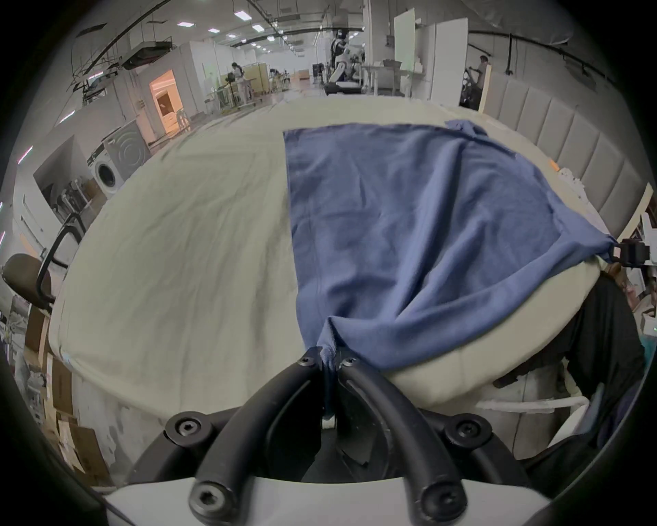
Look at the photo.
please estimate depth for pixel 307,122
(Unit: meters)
0.421
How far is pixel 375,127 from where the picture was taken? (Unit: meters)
0.358
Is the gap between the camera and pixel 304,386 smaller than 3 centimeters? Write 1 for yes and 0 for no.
0
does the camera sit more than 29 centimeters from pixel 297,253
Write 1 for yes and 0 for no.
0
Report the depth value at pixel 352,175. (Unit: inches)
9.5
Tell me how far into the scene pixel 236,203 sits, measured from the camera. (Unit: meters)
0.231
